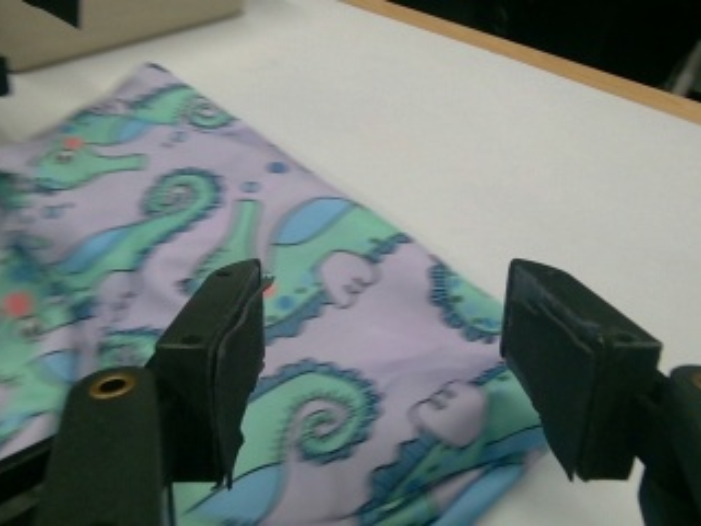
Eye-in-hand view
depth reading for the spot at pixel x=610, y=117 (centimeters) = 36.0
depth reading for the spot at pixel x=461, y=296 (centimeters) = 20.0
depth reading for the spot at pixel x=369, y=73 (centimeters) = 39.3
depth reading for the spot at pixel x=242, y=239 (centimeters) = 21.2
